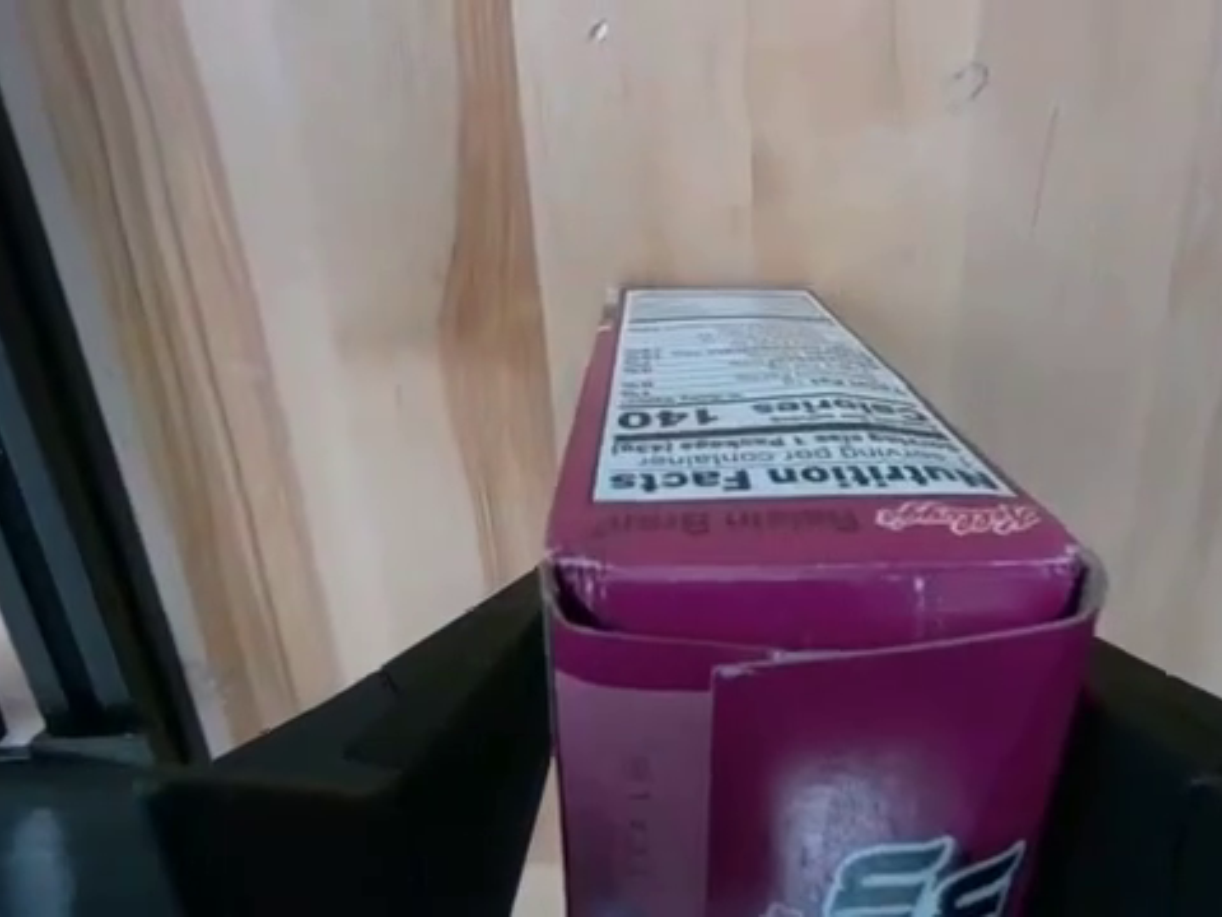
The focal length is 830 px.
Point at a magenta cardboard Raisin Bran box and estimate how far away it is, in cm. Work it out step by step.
Pixel: (821, 594)
Edges: (548, 603), (1095, 603)
Apparent size = 1095 − 548 = 547 px
True size ≈ 3.9 cm
Distance from the camera = focal length × true size / apparent size = 830 × 3.9 / 547 = 5.9 cm
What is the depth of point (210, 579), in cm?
18.9
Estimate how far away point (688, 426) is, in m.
0.082
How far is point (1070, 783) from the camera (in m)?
0.073
